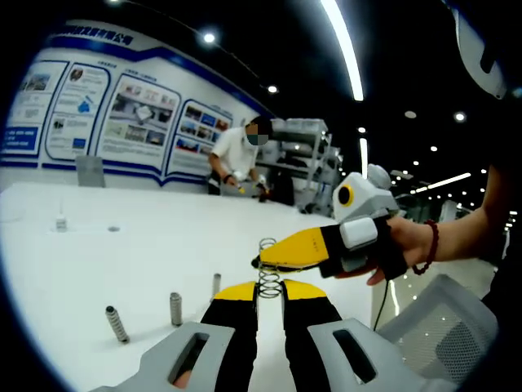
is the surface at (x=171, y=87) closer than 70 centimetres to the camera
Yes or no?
no
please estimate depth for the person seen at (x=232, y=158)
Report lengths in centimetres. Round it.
It's about 158 centimetres away.
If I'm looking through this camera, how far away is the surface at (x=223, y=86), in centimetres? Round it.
It's roughly 233 centimetres from the lens.
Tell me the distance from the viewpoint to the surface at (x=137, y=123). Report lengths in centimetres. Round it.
Depth: 150 centimetres.
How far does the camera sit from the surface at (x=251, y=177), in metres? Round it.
Depth: 1.84 metres.
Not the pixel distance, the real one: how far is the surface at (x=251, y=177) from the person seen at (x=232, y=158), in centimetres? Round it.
34 centimetres
